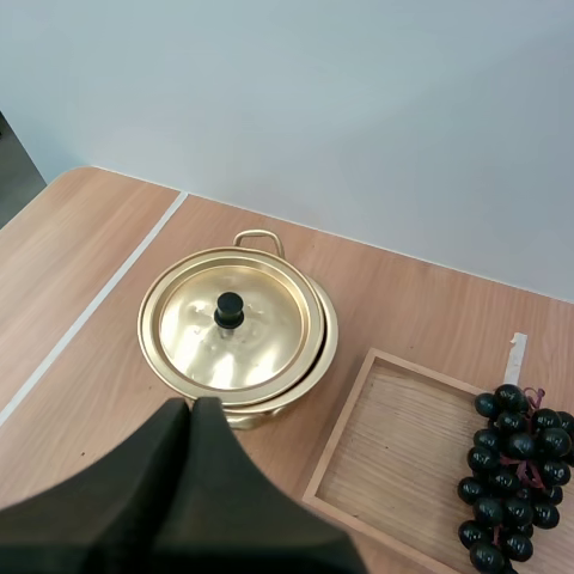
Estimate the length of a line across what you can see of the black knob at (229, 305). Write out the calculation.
Real size ~ 3.2 cm
Opposite edges: (229, 292), (229, 328)
Size in the image = 328 - 292 = 36 px
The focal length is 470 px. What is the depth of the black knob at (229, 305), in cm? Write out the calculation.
Distance = focal length * real size / size in the image = 470 * 3.2 / 36 = 41.8 cm
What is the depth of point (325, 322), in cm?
42.0
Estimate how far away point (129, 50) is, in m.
0.502
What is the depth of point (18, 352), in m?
0.528
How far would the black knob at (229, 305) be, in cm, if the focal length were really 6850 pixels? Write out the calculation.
Distance = focal length * real size / size in the image = 6850 * 3.2 / 36 = 608.9 cm
